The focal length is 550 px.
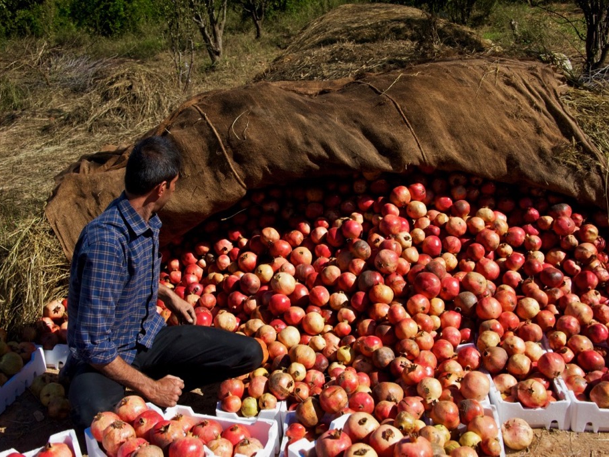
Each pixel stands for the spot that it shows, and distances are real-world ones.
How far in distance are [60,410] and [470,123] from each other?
3.43m

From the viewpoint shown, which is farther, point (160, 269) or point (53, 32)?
point (53, 32)

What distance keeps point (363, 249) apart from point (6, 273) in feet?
9.19

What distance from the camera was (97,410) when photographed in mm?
2815

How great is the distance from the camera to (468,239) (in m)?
4.04

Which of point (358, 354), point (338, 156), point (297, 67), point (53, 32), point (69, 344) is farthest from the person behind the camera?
point (53, 32)

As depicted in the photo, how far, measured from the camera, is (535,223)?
405 cm

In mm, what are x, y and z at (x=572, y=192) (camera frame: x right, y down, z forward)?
(1918, -258, 3954)

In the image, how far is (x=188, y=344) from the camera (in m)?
3.21

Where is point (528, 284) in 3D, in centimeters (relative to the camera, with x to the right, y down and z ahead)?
(149, 37, 367)

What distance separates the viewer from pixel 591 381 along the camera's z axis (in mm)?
3082

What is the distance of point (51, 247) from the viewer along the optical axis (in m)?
4.29

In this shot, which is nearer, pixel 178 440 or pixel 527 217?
pixel 178 440

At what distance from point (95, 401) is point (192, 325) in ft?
2.38

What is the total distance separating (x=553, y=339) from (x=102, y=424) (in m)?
2.61

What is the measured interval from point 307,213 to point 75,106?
6.88m

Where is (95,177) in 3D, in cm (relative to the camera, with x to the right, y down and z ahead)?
(-165, -40, 426)

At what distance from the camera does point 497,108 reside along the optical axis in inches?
163

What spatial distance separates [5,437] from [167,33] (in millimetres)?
12598

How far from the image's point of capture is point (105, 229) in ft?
8.62

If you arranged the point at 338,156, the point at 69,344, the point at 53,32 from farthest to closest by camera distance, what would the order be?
1. the point at 53,32
2. the point at 338,156
3. the point at 69,344

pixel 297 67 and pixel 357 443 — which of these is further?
pixel 297 67

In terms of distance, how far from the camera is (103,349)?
2.65 meters
